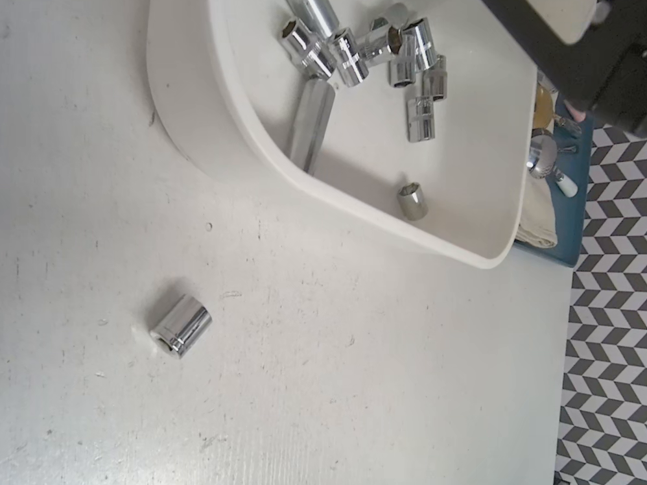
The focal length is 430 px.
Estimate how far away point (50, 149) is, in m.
0.156
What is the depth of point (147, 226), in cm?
18.4
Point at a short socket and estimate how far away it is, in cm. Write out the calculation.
Position in the image: (305, 48)
Edge pixels: (283, 29), (332, 74)
Size in pixels = sqrt((332 - 283)**2 + (74 - 29)**2) = 67 px
Actual size ~ 3.8 cm
Distance = focal length * actual size / size in pixels = 430 * 3.8 / 67 = 24.4 cm
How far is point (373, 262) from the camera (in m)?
0.303
